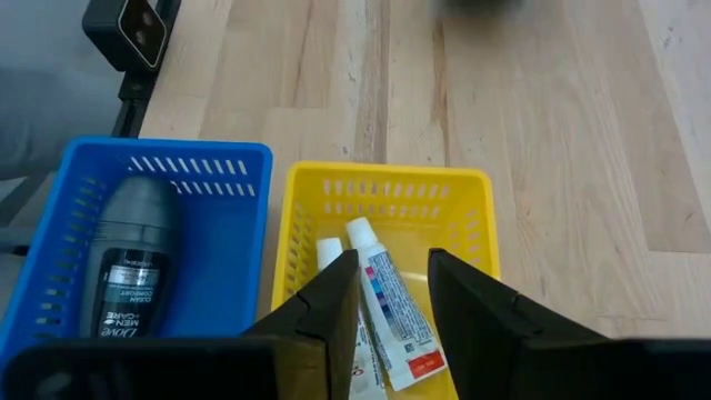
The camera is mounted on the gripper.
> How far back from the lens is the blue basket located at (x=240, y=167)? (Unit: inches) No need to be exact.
8 in
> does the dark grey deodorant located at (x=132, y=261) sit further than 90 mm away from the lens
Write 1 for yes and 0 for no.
1
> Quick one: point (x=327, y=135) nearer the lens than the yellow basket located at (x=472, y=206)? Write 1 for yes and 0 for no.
0
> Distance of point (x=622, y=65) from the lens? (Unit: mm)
308 mm
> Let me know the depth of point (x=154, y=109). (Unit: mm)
271 mm
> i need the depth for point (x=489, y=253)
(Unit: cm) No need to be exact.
18 cm
